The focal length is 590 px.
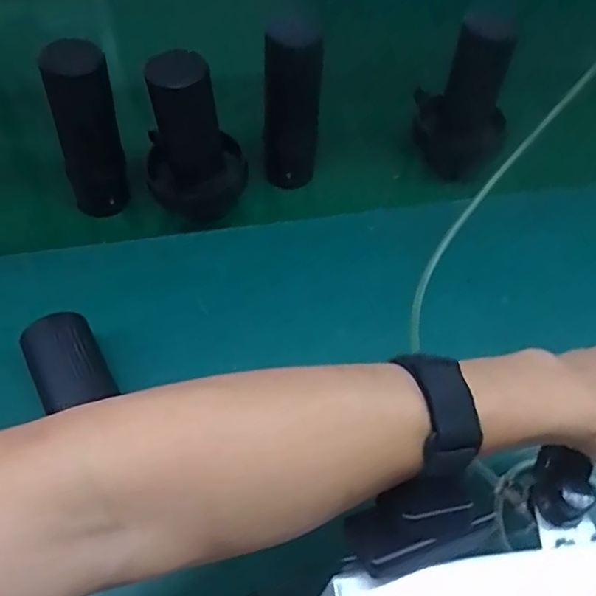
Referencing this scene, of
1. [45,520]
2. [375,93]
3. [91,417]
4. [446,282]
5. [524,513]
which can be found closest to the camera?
[45,520]

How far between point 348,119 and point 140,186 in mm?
561

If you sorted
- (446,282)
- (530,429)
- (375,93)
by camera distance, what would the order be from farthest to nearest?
(375,93), (446,282), (530,429)

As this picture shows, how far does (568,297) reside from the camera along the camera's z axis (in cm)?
59.3

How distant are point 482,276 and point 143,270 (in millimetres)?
332

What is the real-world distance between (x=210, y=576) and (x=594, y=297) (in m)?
0.45

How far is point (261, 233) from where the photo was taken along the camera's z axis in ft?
1.86

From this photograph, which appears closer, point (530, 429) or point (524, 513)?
point (530, 429)

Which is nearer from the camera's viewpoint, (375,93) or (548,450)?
(548,450)

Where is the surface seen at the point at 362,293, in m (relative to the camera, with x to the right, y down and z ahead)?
(0.066, -0.005, 0.595)

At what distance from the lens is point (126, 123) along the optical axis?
662mm

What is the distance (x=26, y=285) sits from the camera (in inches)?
21.77

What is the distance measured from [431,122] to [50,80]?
38.0 centimetres

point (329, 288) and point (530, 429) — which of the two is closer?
point (530, 429)

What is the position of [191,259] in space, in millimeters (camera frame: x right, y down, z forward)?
(-103, -38, 567)

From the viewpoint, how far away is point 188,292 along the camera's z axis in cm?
56.8

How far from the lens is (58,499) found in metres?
0.19

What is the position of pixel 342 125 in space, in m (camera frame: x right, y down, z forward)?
(0.080, -0.310, 1.052)

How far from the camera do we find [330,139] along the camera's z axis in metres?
1.04

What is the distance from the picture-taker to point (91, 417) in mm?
222

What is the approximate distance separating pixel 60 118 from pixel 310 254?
0.854 feet

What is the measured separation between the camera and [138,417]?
0.22 m

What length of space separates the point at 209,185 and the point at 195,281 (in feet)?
0.32
